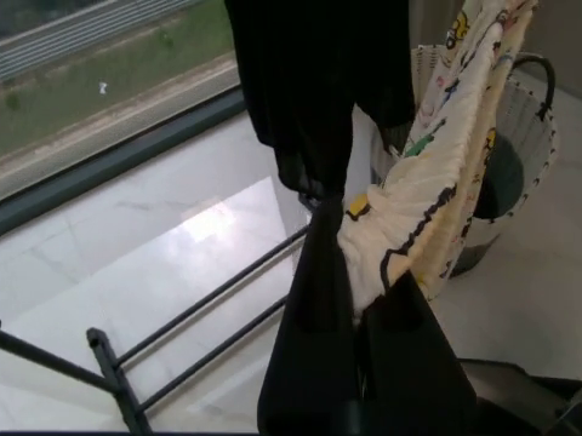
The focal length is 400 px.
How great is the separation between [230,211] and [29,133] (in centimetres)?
62.4

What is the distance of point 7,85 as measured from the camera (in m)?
1.088

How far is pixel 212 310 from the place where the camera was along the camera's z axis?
1075 millimetres

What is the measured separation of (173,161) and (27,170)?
0.435 m

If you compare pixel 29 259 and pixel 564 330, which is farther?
pixel 29 259

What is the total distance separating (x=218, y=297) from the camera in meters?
1.094

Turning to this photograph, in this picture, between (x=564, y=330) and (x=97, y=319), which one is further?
(x=97, y=319)

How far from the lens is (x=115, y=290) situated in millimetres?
1148

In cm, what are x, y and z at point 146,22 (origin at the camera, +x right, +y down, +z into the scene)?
(-42.7, -58.0, 118.6)

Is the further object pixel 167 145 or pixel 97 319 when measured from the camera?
pixel 167 145

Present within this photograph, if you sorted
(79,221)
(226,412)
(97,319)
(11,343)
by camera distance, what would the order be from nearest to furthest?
(11,343), (226,412), (97,319), (79,221)

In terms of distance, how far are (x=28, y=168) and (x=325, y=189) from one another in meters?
0.971

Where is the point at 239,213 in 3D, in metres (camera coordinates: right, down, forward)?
(-0.159, -0.014, 1.246)

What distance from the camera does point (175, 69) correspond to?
1.323 meters

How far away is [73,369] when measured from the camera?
2.605 ft

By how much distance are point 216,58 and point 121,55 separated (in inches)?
12.52

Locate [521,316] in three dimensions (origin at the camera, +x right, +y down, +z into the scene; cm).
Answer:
(58.6, 25.1, 97.5)

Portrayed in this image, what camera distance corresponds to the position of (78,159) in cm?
131.4

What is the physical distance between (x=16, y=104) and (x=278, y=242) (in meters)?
0.824

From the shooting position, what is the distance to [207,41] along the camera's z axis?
1337 mm

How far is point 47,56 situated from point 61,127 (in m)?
0.214

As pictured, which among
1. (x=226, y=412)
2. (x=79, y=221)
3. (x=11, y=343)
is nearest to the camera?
(x=11, y=343)

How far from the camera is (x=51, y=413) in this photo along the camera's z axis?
979 millimetres
